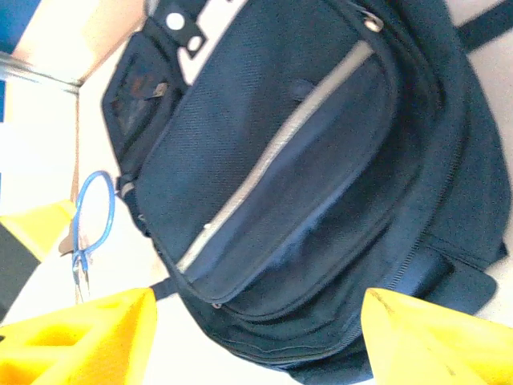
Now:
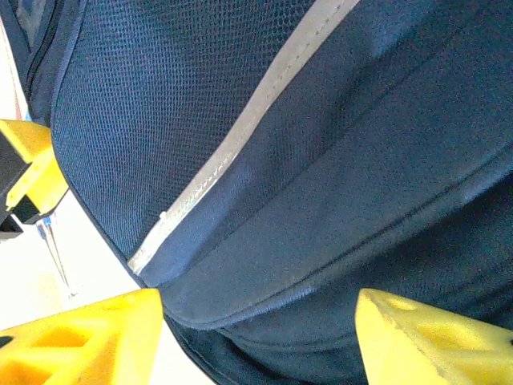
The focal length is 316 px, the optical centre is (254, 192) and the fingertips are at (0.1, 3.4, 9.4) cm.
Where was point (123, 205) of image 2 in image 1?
[180, 224]
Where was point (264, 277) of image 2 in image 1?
[257, 253]
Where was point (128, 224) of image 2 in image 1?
[182, 236]
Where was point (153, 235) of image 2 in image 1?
[198, 241]
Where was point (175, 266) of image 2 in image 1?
[211, 261]
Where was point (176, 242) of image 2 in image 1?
[212, 244]
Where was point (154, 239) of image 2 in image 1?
[199, 244]
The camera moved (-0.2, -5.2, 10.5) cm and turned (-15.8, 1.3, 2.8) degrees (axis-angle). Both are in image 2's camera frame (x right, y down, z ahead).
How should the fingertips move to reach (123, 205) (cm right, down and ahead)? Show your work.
Same point in image 1: (180, 224)
Lens distortion: small
Without the rotation = (180, 224) rotated by (15.8, -1.3, -2.8) degrees = (171, 140)
Disparity in y = 140 − 205 = -65 px
Pixels from centre = 140 − 192 = -52 px
Depth = (focal length × move down − pixels from centre × move ahead) ÷ disparity = (316 × (-5.2) − (-52) × 10.5) ÷ (-65) = (-1643.2 − (-546)) ÷ (-65) = -1097.2 ÷ (-65) = 16.9 cm
Right of the camera = (x − centre x) × depth ÷ focal length = (123 − 254) × 16.9 ÷ 316 = -7.0 cm
Down from the camera = (y − centre y) × depth ÷ focal length = (205 − 192) × 16.9 ÷ 316 = 0.7 cm
Offset = (right, down, depth) − fingertips = (-7.0, 0.7, 16.9) − (0.1, 3.4, 9.4) = (-7.1, -2.7, 7.5) cm
If I closed now, would that point be between the fingertips? no
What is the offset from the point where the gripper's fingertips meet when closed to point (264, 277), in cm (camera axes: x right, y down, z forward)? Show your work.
Same point in image 1: (257, 253)
Lens distortion: small
Without the rotation = (257, 253) rotated by (15.8, -1.3, -2.8) degrees = (251, 165)
Disparity in y = 165 − 277 = -112 px
Pixels from centre = 165 − 192 = -27 px
Depth = (focal length × move down − pixels from centre × move ahead) ÷ disparity = (316 × (-5.2) − (-27) × 10.5) ÷ (-112) = (-1643.2 − (-283.5)) ÷ (-112) = -1359.7 ÷ (-112) = 12.1 cm
Right of the camera = (x − centre x) × depth ÷ focal length = (264 − 254) × 12.1 ÷ 316 = 0.4 cm
Down from the camera = (y − centre y) × depth ÷ focal length = (277 − 192) × 12.1 ÷ 316 = 3.3 cm
Offset = (right, down, depth) − fingertips = (0.4, 3.3, 12.1) − (0.1, 3.4, 9.4) = (0.3, -0.1, 2.7) cm
If I closed now, would that point be between the fingertips? no
